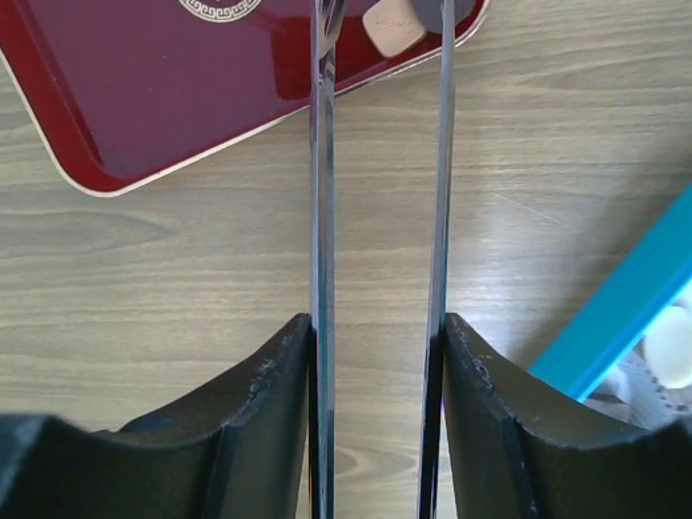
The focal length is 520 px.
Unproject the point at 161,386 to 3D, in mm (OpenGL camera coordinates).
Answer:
(-113, -78, -327)

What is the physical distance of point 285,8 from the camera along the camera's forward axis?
0.852 ft

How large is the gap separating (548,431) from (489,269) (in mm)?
210

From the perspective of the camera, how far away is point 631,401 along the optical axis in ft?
0.84

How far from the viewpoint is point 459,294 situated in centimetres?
27.8

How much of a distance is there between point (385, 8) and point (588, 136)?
0.380ft

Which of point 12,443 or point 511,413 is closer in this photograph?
point 12,443

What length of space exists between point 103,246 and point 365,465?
7.95 inches

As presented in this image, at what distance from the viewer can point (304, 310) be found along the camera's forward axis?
302 millimetres

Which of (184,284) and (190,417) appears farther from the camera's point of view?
(184,284)

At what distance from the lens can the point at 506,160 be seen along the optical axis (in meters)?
0.26

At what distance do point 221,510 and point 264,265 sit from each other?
23.3 cm

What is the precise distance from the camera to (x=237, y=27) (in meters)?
0.27

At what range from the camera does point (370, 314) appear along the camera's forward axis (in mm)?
290

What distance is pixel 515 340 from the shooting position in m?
0.28

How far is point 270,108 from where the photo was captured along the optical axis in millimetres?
273

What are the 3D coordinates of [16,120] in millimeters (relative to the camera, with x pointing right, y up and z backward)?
(-185, 78, -304)

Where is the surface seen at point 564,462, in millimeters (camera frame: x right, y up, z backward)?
(21, -19, -48)

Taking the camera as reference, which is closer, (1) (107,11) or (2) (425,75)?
(2) (425,75)

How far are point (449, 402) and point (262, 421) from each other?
6.0 cm

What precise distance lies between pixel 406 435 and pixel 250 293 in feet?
0.40

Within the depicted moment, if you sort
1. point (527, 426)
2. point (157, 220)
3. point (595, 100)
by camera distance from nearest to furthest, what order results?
1. point (527, 426)
2. point (595, 100)
3. point (157, 220)

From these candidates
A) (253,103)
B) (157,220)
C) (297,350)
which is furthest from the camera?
(157,220)
